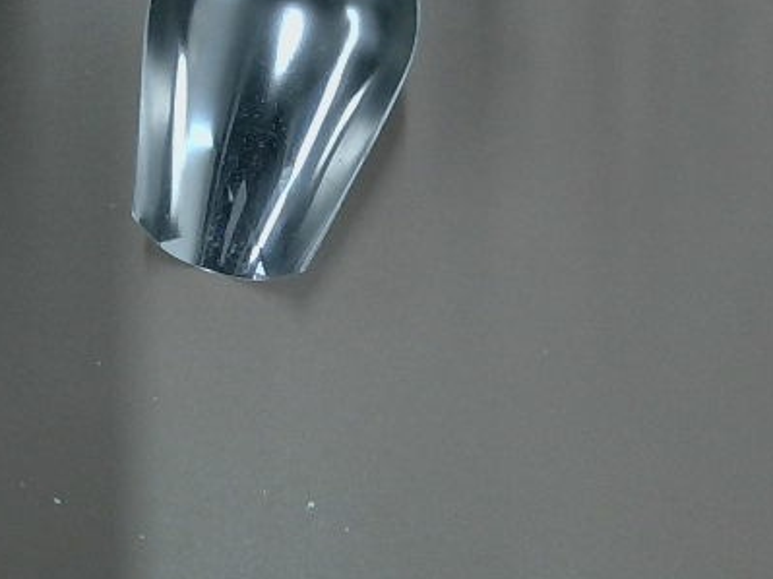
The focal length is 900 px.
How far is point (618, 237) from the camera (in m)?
0.361
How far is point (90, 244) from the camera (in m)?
0.363
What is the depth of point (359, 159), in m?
0.335
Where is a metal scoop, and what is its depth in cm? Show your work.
Position in the image: (266, 84)
Edge pixels: (147, 21), (415, 46)
Apparent size = √((415 - 147)² + (46 - 21)²) = 269 px
Real size ≈ 9.8 cm
Distance = focal length · real size / apparent size = 900 · 9.8 / 269 = 32.8 cm
